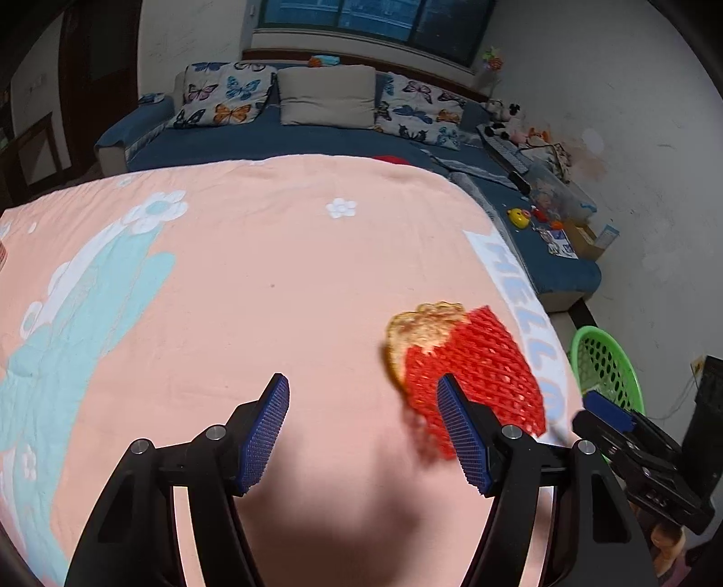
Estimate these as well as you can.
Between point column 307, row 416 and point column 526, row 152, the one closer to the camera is point column 307, row 416.
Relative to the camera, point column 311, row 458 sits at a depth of 17 centimeters.
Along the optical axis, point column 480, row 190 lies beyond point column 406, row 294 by 98 centimeters.
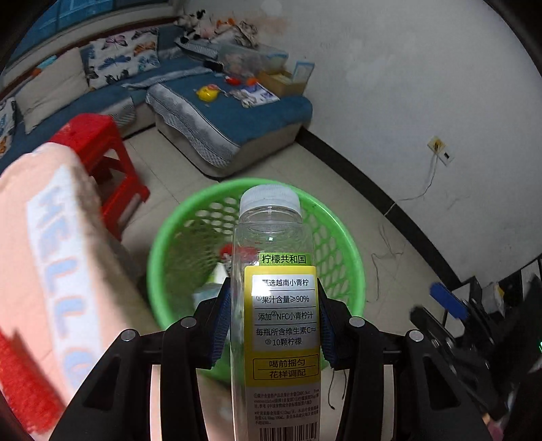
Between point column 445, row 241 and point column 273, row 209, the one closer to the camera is point column 273, row 209.
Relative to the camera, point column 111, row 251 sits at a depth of 22 centimeters.
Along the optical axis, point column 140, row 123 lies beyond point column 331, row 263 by 74 centimeters.
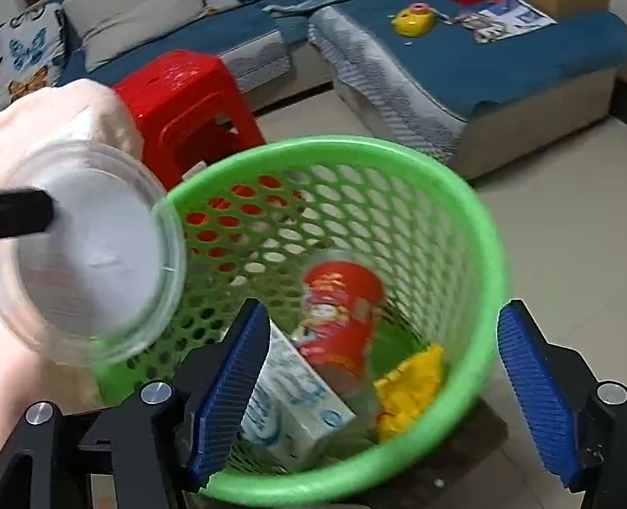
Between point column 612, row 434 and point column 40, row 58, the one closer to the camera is point column 612, row 434.
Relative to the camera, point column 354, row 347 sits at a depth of 34 centimeters.
